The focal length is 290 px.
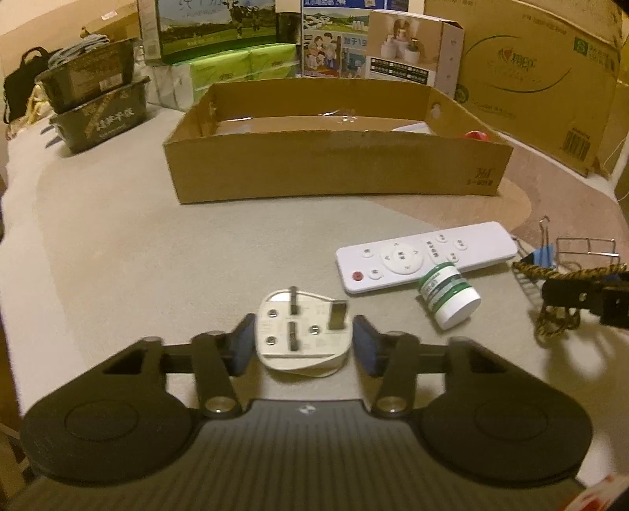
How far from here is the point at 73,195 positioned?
0.928 ft

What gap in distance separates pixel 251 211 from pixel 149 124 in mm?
356

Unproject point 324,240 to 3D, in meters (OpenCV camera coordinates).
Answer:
(0.014, -0.007, 0.226)

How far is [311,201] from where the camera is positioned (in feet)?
0.858

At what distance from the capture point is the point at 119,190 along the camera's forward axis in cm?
28.4

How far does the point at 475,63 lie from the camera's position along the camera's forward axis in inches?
15.76

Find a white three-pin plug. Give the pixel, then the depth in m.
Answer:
(299, 334), 0.142 m

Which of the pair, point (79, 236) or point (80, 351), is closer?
point (80, 351)

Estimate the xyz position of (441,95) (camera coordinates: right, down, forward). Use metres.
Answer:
(0.198, -0.226, 0.356)

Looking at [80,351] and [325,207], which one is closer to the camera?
[80,351]

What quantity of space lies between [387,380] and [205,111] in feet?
1.205

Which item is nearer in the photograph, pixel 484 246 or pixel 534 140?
pixel 484 246

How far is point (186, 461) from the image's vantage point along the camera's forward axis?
1.61 inches

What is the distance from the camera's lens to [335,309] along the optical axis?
137mm

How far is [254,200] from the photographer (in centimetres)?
26.2

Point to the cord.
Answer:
(558, 271)

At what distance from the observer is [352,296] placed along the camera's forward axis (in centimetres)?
18.9

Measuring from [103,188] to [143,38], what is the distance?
379mm

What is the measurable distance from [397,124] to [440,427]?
1.438 feet
